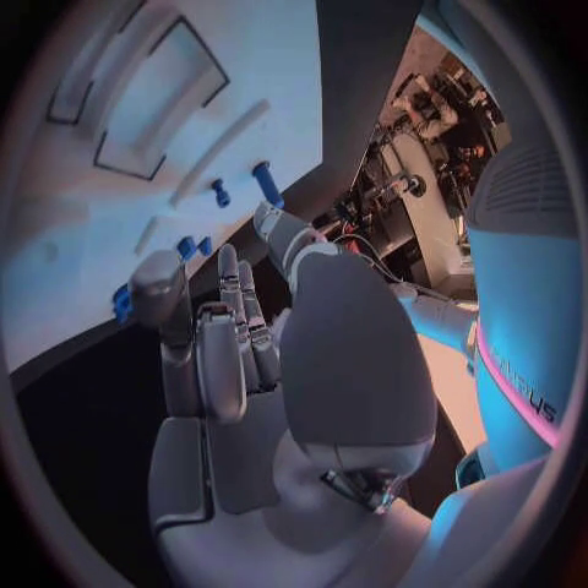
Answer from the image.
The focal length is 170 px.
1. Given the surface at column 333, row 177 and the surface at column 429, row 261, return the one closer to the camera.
the surface at column 333, row 177
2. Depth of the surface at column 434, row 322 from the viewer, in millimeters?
~341mm
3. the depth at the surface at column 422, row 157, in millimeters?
~1787mm
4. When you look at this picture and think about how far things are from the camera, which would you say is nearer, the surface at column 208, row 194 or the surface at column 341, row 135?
the surface at column 208, row 194
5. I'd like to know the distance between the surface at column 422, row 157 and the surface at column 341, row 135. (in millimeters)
~3036mm
